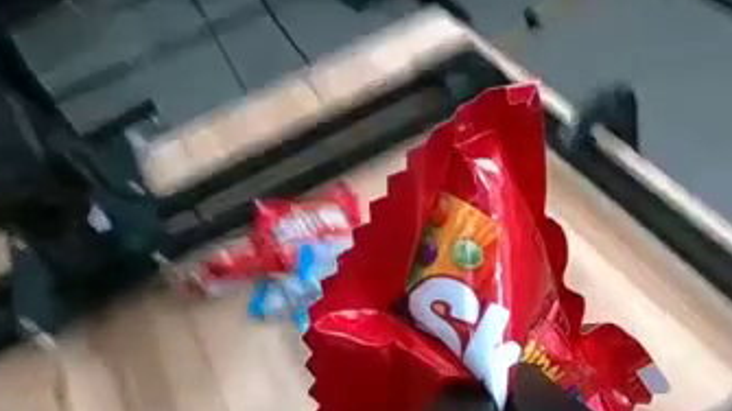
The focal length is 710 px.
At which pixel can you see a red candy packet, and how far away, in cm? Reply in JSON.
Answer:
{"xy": [455, 304], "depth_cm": 9.9}

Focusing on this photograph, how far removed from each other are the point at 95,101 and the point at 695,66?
1994mm

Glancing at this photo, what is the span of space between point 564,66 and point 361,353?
2.129 m

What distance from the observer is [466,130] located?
10.9 centimetres

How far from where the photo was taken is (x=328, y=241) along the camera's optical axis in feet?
1.787

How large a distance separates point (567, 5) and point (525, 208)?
2.417m

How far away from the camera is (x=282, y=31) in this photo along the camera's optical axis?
2.660 metres

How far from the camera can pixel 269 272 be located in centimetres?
54.4

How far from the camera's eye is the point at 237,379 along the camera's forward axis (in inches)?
19.05

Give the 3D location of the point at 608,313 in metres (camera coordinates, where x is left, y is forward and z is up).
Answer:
(-0.155, 0.437, -0.069)

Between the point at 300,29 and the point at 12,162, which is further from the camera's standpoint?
the point at 300,29

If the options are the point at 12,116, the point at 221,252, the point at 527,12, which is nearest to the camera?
the point at 12,116

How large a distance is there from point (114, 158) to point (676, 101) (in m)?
1.616

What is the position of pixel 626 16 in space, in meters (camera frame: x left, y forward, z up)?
(-0.815, 2.206, 0.589)

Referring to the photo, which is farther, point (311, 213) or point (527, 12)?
point (527, 12)

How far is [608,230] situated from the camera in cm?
48.7

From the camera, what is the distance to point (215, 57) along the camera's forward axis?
8.685 ft

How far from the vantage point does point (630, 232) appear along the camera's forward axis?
48.0cm
